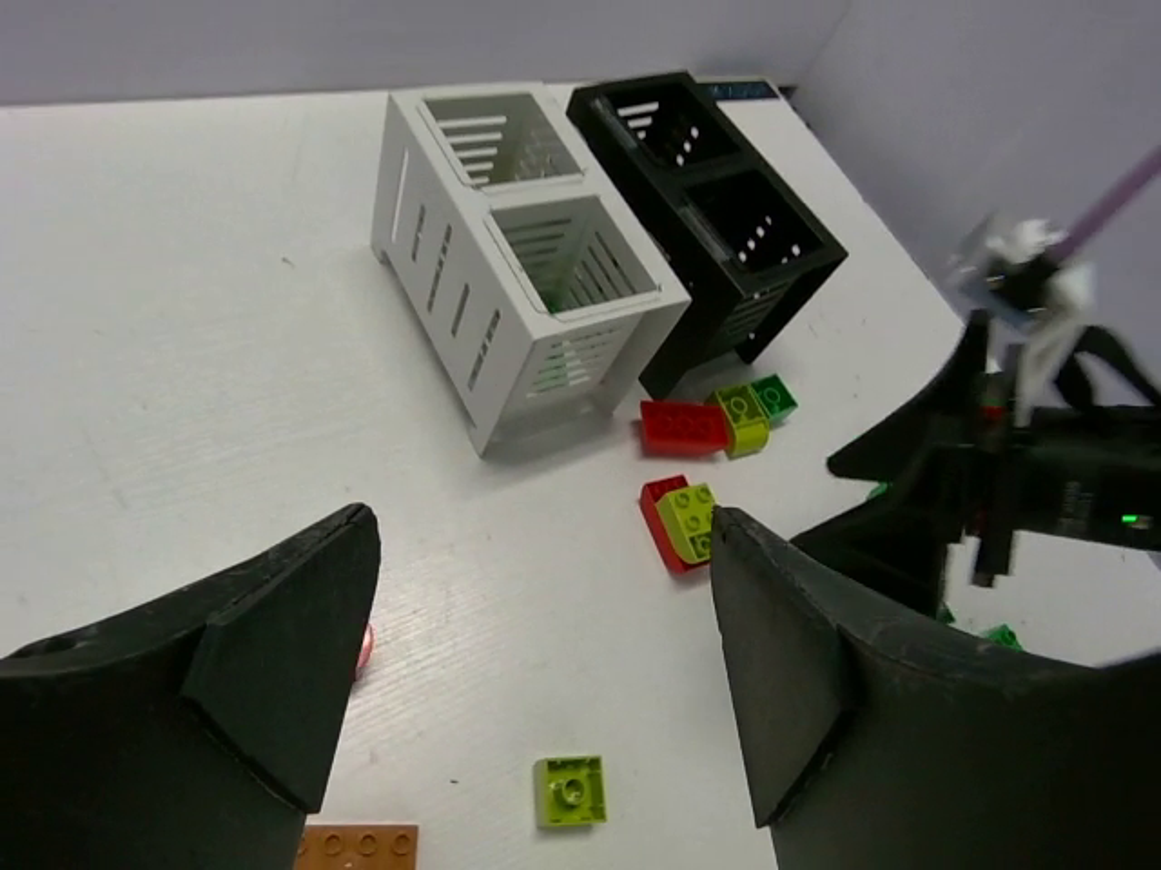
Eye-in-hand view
If someone claimed the slatted white box at [478, 191] is larger than the green brick at [570, 783], would they be in error?
A. no
B. yes
Answer: A. no
Which would leave less of the scene visible when the robot holds it up to its camera, the slatted white box at [478, 191] or the green brick at [570, 783]?
A. the green brick
B. the slatted white box
Answer: B. the slatted white box
